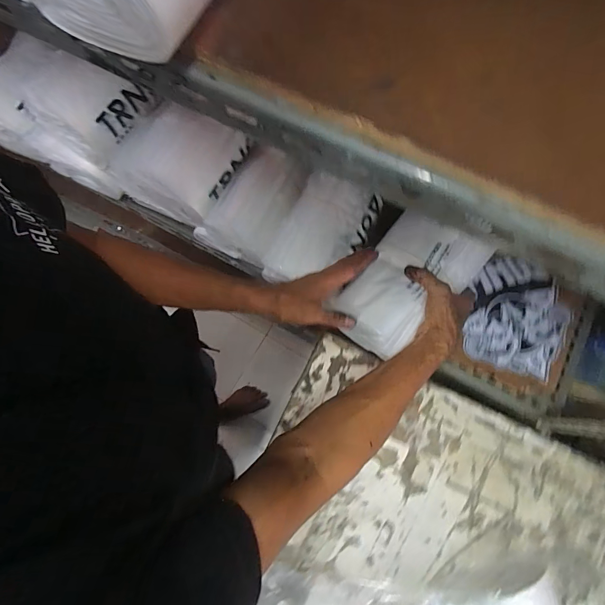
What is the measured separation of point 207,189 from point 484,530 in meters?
0.668

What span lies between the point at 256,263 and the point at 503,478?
1.742 ft

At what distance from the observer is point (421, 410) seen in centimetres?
61.2

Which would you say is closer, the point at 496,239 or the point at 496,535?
the point at 496,239

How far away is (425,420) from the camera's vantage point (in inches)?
23.88

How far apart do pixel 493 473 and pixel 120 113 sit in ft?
2.623

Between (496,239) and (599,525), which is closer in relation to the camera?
(496,239)

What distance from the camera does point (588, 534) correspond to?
1.849 ft

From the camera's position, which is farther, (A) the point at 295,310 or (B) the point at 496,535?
(B) the point at 496,535

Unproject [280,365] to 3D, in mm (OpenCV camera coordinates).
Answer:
(-86, 241, 1394)

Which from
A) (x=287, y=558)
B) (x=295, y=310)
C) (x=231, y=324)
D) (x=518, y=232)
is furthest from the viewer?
(x=231, y=324)

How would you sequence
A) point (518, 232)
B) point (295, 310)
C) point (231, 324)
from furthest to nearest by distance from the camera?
1. point (231, 324)
2. point (295, 310)
3. point (518, 232)

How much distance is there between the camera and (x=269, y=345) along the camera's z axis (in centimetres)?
142.0

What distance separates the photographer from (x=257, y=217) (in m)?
0.566

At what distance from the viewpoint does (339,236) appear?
557 millimetres

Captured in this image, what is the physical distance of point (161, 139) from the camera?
0.502 m

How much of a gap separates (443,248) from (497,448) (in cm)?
34.4

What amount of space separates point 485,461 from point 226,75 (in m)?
0.637

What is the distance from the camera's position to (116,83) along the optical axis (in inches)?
20.86

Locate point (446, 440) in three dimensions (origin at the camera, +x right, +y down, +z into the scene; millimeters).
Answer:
(237, 227, 600)

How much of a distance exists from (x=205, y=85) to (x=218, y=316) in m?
1.213

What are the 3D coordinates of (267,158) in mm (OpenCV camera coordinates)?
(-55, -227, 576)

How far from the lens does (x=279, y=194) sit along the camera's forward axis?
1.906 ft
